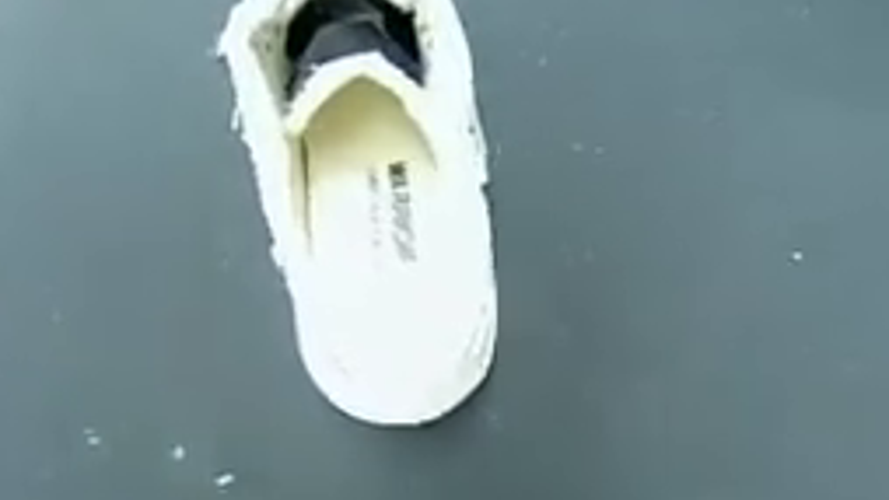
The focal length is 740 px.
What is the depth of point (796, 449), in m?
0.26
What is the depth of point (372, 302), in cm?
27.4
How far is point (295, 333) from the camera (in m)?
0.30
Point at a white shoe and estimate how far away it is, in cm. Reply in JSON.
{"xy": [341, 47], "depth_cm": 26.7}
